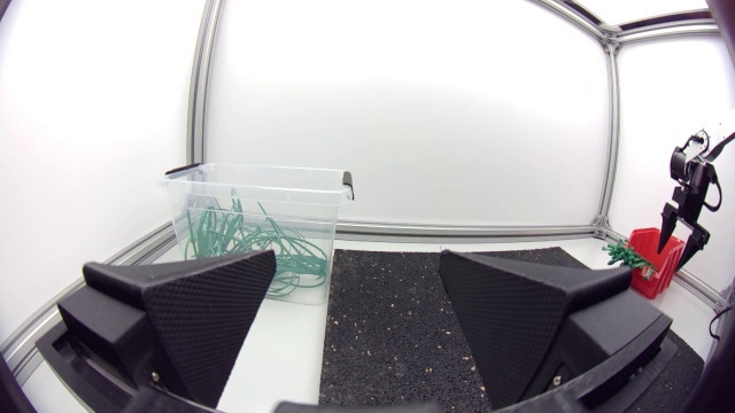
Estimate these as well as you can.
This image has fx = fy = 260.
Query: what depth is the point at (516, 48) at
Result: The point at (516, 48) sits about 559 mm away.
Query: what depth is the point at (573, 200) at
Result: The point at (573, 200) sits about 663 mm away.
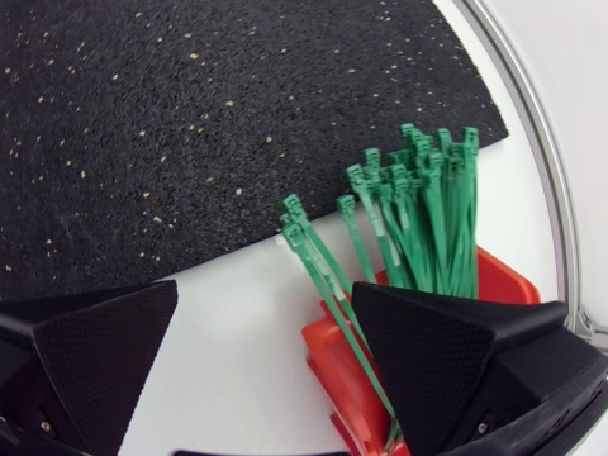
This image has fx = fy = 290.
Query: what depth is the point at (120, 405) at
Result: The point at (120, 405) sits about 57 mm away.
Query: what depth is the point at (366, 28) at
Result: The point at (366, 28) sits about 242 mm away.
